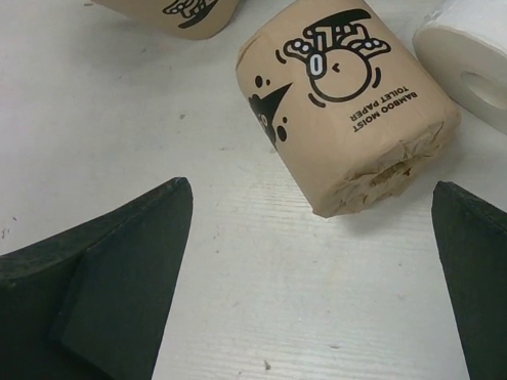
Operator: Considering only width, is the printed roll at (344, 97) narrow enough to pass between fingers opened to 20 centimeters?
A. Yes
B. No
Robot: A
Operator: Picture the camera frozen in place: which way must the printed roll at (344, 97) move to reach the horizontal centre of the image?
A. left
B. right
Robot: A
